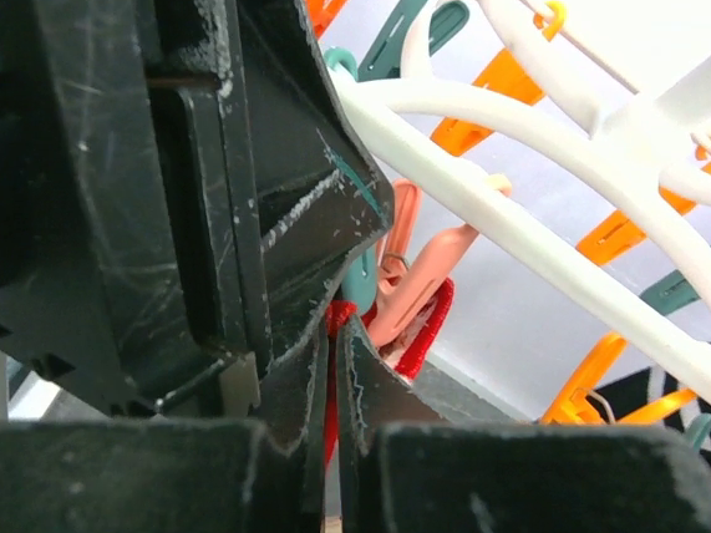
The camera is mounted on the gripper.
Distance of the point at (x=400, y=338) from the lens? About 17.6cm
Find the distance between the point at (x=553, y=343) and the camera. About 64.1cm
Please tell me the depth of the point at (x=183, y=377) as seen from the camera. About 6.8cm
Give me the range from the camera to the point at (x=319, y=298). About 11.7cm
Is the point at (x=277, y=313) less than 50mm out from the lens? No
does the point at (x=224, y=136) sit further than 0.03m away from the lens Yes
